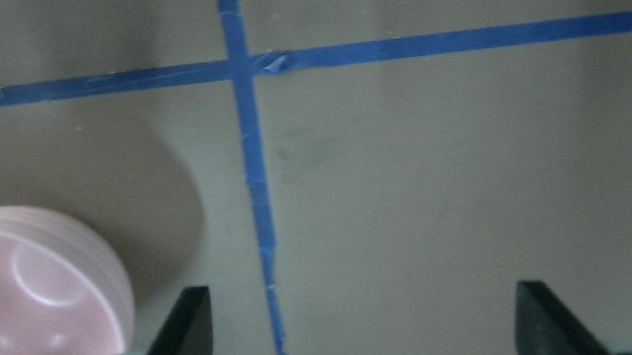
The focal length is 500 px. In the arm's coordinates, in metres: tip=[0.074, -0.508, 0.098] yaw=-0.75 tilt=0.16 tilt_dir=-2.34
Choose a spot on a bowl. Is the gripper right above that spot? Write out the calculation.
Bowl: at (37, 303)
Where the gripper would land: (348, 176)
Offset right in the image ≈ -0.169 m
Offset up in the image ≈ -0.066 m
Image right, in the arm's axes = (cos(yaw), sin(yaw)) = (cos(-0.75), sin(-0.75)) = (0.732, -0.682)
Image up, in the arm's axes = (-sin(yaw), cos(yaw)) = (0.682, 0.732)
Move = offset right × image right + offset up × image up = -0.169 × (0.732, -0.682) + (-0.066) × (0.682, 0.732) = (-0.169, 0.067) m
Target = tip + move = (0.074, -0.508) + (-0.169, 0.067) = (-0.095, -0.441) m
Distance to move = √((-0.169)² + 0.067²) = 0.182 m
Lined up (within 0.02 m)? 0.182 ≥ 0.02, so no
